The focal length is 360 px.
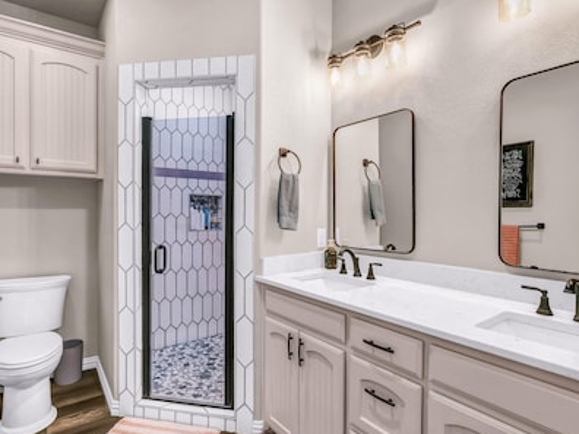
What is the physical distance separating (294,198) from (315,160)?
1.23 feet

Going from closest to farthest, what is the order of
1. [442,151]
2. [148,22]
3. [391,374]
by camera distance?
[391,374] → [442,151] → [148,22]

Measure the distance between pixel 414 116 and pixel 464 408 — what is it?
1.39 m

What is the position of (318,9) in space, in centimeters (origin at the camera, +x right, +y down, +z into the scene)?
(17, -131, 232)

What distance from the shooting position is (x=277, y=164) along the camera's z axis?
2.11 m

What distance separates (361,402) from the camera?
4.73 ft

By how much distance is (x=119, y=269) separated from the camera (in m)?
2.13

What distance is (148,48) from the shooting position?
7.04ft

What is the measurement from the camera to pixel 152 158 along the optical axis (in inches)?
86.6

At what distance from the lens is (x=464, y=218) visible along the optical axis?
1.73m

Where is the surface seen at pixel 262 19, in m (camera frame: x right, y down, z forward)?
(-0.16, -1.10, 2.03)

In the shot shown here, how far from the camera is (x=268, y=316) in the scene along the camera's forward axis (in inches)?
77.7

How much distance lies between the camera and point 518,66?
5.13 feet

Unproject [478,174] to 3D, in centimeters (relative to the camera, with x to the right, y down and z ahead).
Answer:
(85, -19, 168)

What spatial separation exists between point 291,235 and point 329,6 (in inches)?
59.3

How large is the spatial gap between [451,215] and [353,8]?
1.41 m

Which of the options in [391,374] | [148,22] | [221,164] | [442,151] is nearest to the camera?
[391,374]

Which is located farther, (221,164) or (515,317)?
(221,164)

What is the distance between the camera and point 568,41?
1434 millimetres

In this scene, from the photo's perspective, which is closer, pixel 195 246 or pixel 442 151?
pixel 442 151

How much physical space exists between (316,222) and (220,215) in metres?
1.00

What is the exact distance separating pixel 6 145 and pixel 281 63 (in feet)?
5.81

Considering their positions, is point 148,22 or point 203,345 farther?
point 203,345
